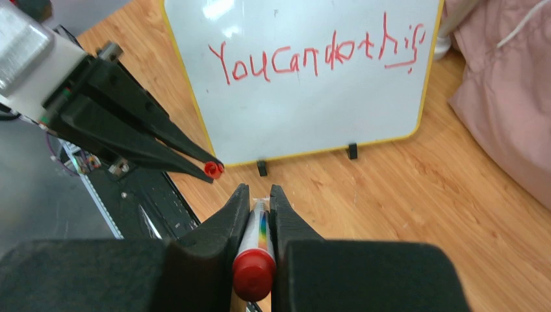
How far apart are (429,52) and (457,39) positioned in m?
0.134

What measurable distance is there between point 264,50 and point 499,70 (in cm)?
33.4

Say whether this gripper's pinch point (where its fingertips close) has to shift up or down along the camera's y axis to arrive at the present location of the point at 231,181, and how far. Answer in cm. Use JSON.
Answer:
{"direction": "down", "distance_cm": 2.9}

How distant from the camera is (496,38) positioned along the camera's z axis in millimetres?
384

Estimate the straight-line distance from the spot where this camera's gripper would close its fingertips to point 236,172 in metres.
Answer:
0.367

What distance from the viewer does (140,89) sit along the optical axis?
215mm

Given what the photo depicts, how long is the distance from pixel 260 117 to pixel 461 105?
341 mm

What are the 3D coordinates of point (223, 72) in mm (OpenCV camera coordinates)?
(-68, -113, 386)

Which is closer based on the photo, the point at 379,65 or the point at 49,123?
the point at 49,123

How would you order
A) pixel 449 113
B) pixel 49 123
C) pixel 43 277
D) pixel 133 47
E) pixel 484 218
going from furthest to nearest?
pixel 133 47 → pixel 449 113 → pixel 484 218 → pixel 49 123 → pixel 43 277

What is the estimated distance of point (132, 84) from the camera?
21.0cm

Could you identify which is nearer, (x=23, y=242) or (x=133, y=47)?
(x=23, y=242)

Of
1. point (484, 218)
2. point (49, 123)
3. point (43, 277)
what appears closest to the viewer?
point (43, 277)

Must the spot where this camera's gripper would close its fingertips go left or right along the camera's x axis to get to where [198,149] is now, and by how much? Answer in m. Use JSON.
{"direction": "left", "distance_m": 0.059}

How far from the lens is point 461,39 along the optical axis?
46.2cm

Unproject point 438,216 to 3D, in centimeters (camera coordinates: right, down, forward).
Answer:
(27.5, 10.3, 46.1)

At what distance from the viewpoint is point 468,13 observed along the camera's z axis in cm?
43.5

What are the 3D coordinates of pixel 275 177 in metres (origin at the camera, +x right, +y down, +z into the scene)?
(0.004, 0.042, 0.502)

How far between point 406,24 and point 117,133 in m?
0.365

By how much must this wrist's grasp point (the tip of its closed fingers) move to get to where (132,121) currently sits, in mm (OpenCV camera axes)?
(-106, -46, 73)

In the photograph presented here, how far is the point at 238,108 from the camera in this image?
420 mm

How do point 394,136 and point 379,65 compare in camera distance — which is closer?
point 379,65

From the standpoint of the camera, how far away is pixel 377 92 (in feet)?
1.380

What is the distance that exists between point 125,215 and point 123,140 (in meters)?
0.350

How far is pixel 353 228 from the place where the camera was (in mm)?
468

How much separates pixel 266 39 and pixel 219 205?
288mm

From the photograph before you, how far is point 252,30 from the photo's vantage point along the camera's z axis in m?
0.355
